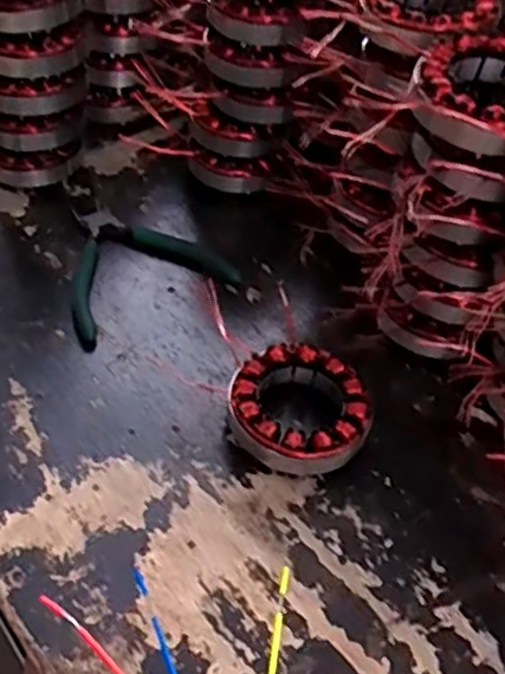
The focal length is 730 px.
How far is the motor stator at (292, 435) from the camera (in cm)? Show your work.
Edge pixels: (226, 408), (371, 408)
Actual size ≈ 9.3 cm
Size in the image = 371 - 226 = 145 px
Distance from the camera = focal length × actual size / size in the image = 730 × 9.3 / 145 = 46.8 cm
